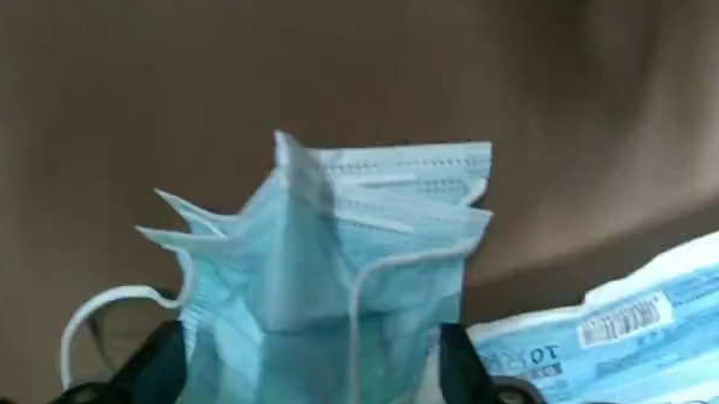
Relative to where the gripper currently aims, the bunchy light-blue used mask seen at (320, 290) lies 0.3cm to the right and 2.0cm up.
